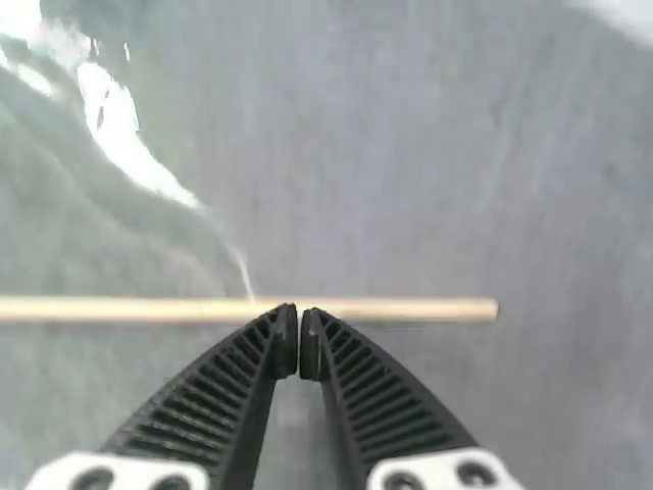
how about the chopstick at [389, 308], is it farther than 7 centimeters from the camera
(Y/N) Y
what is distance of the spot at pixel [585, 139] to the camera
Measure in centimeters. 18.8
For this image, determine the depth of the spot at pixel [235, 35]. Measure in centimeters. 20.1
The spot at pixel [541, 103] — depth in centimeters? 19.4
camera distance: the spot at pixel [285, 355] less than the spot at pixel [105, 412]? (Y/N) Y
